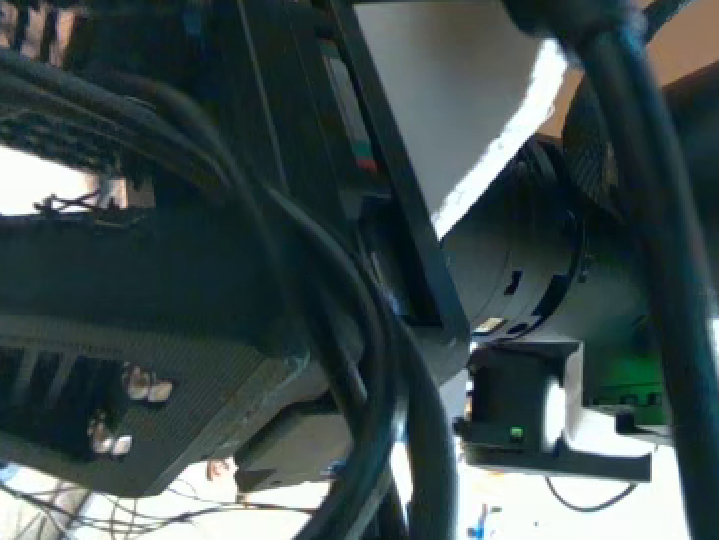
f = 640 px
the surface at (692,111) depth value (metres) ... 0.126
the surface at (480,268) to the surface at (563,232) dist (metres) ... 0.024
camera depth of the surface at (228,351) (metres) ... 0.078
